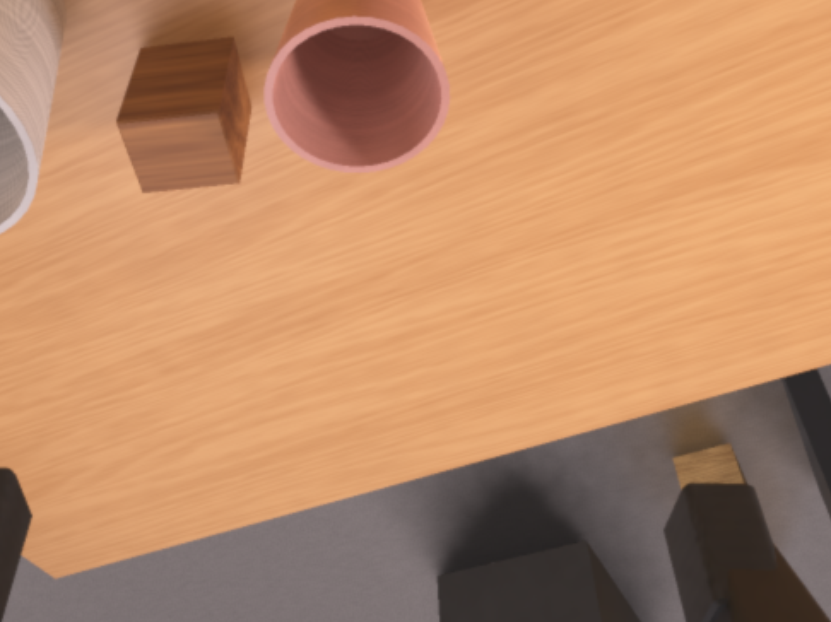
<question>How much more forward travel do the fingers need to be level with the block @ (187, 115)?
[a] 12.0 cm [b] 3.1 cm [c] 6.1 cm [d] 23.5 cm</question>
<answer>d</answer>
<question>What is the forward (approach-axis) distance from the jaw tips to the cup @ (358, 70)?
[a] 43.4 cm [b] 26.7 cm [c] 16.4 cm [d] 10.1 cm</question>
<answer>b</answer>
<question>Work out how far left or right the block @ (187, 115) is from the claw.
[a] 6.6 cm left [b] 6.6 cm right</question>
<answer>a</answer>
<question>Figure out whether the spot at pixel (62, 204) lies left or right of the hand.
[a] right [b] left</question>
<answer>b</answer>
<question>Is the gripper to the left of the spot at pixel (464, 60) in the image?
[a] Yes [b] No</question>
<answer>a</answer>
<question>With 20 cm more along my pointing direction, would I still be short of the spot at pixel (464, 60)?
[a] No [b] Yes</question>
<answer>b</answer>
